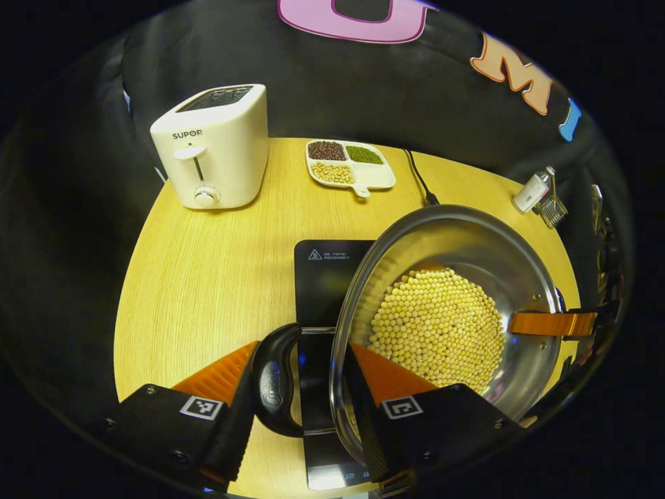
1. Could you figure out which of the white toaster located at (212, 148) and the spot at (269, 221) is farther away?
spot at (269, 221)
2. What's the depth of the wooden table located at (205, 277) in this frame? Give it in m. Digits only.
0.219
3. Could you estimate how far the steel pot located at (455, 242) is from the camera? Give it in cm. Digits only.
18.6
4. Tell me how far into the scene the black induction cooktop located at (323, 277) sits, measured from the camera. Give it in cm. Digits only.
21.7
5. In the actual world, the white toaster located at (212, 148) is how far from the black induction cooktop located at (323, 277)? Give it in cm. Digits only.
19.8
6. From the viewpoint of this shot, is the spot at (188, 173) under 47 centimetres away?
Yes
